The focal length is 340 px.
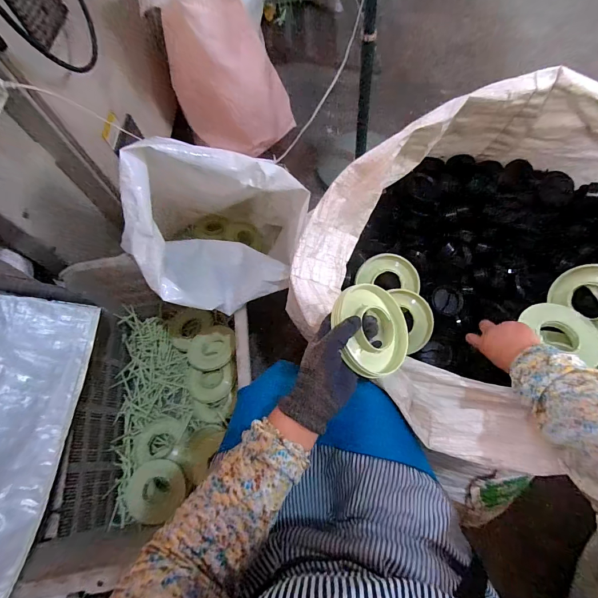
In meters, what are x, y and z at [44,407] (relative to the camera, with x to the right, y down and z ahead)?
(-0.522, 0.224, 0.729)

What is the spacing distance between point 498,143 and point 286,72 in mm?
1312

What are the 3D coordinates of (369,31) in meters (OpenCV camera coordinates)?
(0.186, -0.691, 0.860)

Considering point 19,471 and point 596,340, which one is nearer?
point 596,340

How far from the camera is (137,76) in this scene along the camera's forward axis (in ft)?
3.466

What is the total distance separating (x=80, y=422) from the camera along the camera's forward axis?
0.814 metres

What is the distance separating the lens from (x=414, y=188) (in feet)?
2.308

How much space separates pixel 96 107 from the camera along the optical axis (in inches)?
32.91

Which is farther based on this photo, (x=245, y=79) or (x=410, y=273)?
(x=245, y=79)

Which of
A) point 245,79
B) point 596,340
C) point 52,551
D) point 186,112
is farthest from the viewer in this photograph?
point 186,112

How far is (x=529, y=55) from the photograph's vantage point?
64.36 inches

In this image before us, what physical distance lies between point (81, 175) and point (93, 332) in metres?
0.393

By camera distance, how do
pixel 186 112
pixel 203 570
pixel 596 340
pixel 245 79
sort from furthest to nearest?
1. pixel 186 112
2. pixel 245 79
3. pixel 596 340
4. pixel 203 570

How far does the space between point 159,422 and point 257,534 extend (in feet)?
2.129

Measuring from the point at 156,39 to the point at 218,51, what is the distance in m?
0.284

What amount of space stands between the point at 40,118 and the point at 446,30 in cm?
180.4

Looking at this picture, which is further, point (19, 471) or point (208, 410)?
point (208, 410)

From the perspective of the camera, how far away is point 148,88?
1.103 meters

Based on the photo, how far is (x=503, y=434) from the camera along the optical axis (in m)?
0.455

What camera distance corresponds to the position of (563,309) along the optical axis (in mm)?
573

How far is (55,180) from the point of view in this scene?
2.745ft

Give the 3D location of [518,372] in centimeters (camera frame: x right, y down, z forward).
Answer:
(29.2, 9.8, 42.5)

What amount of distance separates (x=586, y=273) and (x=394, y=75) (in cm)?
169.7
